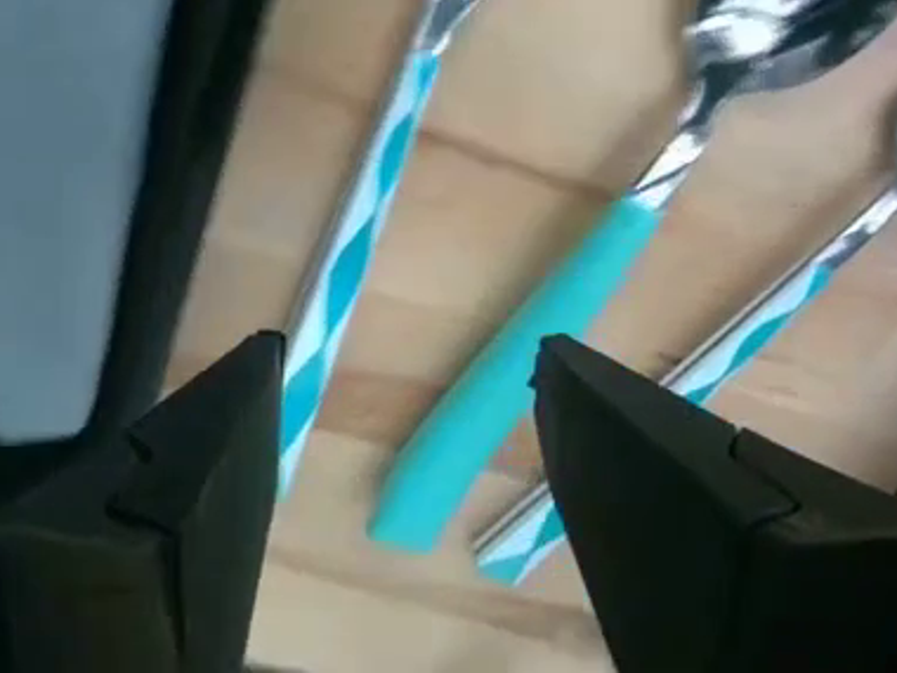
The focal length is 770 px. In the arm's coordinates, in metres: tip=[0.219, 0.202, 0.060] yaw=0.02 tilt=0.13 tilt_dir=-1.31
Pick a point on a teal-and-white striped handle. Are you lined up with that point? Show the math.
Teal-and-white striped handle: at (334, 291)
Where the gripper would land: (391, 188)
Offset right in the image ≈ -0.013 m
Offset up in the image ≈ -0.025 m
Image right, in the arm's axes = (cos(yaw), sin(yaw)) = (cos(0.02), sin(0.02)) = (1.000, 0.020)
Image up, in the arm's axes = (-sin(yaw), cos(yaw)) = (-0.020, 1.000)
Move = offset right × image right + offset up × image up = -0.013 × (1.000, 0.020) + (-0.025) × (-0.020, 1.000) = (-0.012, -0.025) m
New position = tip + move = (0.219, 0.202) + (-0.012, -0.025) = (0.207, 0.177) m
Length of the move = √((-0.012)² + (-0.025)²) = 0.028 m
Lined up (within 0.02 m)? 0.028 ≥ 0.02, so no
